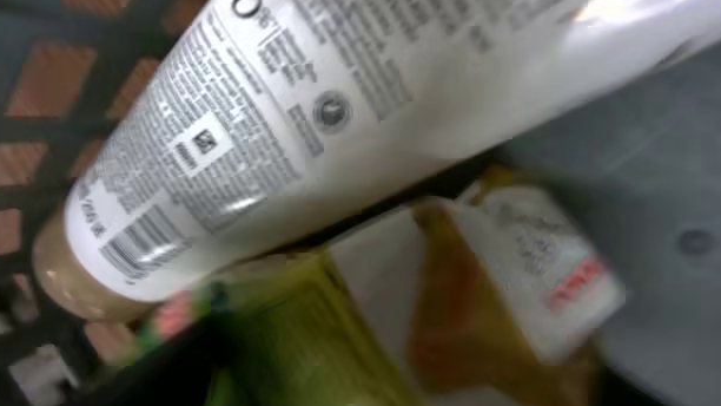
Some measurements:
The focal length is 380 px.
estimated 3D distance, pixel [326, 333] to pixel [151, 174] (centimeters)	5.6
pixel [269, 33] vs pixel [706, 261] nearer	pixel [269, 33]
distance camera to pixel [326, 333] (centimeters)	7.2
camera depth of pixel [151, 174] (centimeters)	9.0
